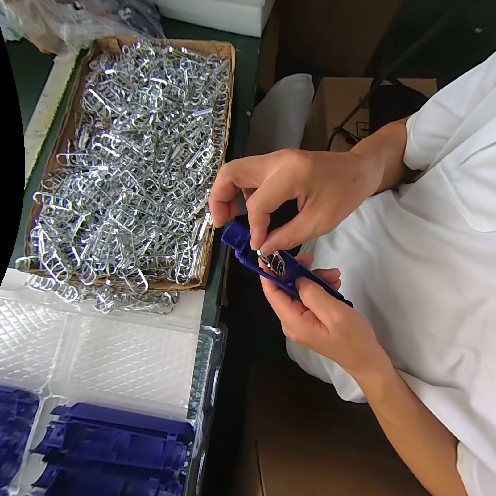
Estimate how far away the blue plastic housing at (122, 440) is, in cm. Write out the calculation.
Endpoints: (46, 430), (189, 444)
Real span ~ 17.9 cm
Span in the image = sqrt((189 - 46)**2 + (444 - 430)**2) = 144 px
Focal length ~ 220 px
Distance from the camera = focal length * real span / span in the image = 220 * 17.9 / 144 = 27.3 cm
